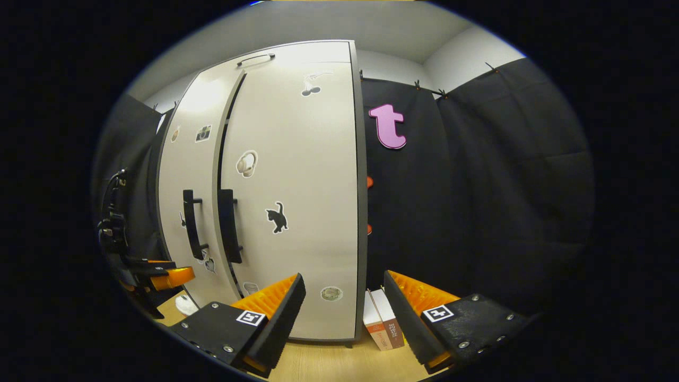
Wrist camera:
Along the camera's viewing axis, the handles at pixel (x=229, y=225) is 22.4 cm out.
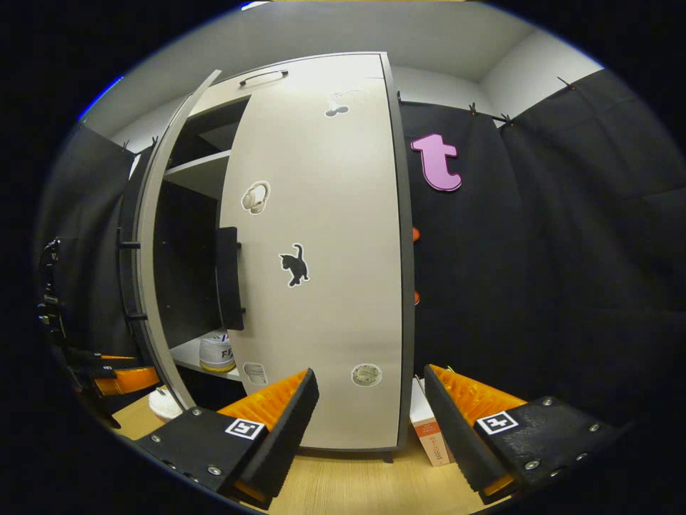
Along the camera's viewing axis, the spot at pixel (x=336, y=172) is 28.7 cm out.
